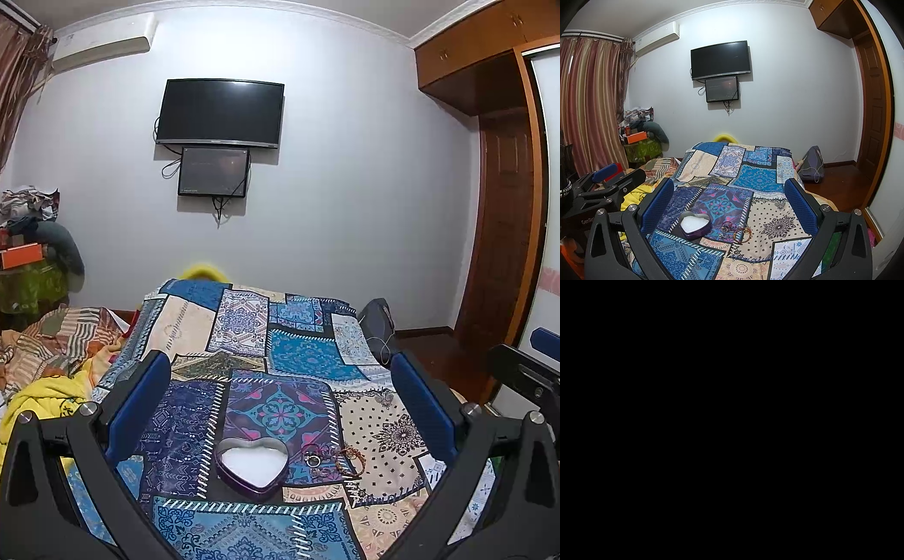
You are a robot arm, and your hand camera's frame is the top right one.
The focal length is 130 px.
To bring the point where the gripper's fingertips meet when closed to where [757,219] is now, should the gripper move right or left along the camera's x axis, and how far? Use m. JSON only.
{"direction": "right", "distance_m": 0.100}

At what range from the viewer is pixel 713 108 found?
1.650m

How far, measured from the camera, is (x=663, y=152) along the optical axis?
6.516 ft

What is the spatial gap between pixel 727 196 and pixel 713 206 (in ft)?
0.226

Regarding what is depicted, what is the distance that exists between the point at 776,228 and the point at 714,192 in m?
0.284

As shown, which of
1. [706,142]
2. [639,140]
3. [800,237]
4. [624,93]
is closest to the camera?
[800,237]

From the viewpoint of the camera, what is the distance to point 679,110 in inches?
68.41

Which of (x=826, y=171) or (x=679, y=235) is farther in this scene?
(x=826, y=171)

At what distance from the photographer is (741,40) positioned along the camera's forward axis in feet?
4.140

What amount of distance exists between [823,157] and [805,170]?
20.61 inches

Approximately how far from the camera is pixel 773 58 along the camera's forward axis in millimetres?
1318

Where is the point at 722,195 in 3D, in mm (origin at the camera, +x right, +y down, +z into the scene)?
(-17, 205, 485)

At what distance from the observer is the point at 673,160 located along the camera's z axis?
48.07 inches

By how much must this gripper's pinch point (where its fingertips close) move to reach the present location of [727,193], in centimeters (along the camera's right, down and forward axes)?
(0.0, 16.4, 37.0)

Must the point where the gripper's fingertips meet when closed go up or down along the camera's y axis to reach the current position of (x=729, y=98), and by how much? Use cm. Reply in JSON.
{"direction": "up", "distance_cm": 56.0}

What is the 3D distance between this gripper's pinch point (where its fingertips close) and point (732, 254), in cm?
28.1

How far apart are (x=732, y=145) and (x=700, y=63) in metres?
1.160

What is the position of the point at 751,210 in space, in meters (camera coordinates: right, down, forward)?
(0.082, 0.234, 0.411)

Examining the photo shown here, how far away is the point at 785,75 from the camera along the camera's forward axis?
1.353 m

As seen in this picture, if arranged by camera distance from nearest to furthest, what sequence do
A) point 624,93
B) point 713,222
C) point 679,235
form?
point 679,235 < point 713,222 < point 624,93

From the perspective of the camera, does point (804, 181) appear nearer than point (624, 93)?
Yes

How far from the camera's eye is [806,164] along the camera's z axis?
1380mm

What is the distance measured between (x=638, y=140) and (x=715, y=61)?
4.586 ft

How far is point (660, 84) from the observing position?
5.526 ft

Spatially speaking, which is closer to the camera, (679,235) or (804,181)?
(679,235)

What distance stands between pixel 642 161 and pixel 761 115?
1686 mm

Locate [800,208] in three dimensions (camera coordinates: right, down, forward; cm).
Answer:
(5.6, 5.0, 8.1)
